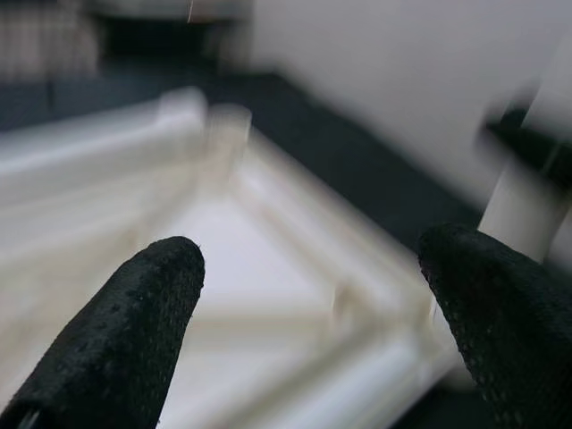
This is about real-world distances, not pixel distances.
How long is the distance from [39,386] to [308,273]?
207mm

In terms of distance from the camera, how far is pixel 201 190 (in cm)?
30.9

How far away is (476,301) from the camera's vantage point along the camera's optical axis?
0.077 m

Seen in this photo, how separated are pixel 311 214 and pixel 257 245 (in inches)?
2.18

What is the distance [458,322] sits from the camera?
8.3 cm

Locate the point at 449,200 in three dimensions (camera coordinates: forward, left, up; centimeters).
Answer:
(40.3, -18.2, 1.7)

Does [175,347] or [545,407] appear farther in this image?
[175,347]

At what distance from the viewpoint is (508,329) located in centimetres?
6.8

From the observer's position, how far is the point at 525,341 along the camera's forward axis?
6.3cm

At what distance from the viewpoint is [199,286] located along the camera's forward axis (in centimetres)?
10.3

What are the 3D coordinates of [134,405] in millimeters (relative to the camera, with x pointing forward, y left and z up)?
(63, 26, -33)

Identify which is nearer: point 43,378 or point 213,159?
point 43,378

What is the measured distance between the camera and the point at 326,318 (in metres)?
0.221

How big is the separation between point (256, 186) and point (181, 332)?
23.6 centimetres

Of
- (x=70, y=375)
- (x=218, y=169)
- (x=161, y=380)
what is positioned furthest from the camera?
(x=218, y=169)

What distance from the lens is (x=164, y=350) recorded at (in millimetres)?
75

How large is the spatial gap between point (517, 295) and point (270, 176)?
27.5 cm

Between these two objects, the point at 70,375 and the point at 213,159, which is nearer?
the point at 70,375

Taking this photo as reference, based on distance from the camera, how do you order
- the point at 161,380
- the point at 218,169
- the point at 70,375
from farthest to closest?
the point at 218,169
the point at 161,380
the point at 70,375

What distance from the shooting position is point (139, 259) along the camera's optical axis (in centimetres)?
8.1

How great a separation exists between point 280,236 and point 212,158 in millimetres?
109

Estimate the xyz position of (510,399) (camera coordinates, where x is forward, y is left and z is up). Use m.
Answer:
(0.065, -0.041, -0.033)

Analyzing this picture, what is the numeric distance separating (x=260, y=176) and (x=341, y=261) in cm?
11.5
